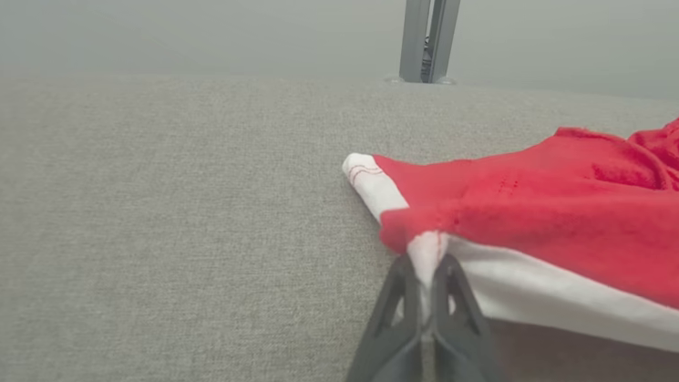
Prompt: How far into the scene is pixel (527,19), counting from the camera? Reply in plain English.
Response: Close to 59.6 centimetres.

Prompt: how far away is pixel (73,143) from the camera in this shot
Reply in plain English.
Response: Approximately 26.8 centimetres.

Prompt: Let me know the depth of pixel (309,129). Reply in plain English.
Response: Pixel (309,129) sits about 28.2 centimetres away.

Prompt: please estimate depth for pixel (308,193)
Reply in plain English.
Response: Somewhere near 22.9 centimetres.

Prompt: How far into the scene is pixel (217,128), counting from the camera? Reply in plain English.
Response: I'd estimate 28.1 centimetres.

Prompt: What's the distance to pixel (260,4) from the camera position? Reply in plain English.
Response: The camera is 59.6 centimetres from pixel (260,4).

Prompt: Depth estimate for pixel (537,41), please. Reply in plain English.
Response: Somewhere near 61.3 centimetres.

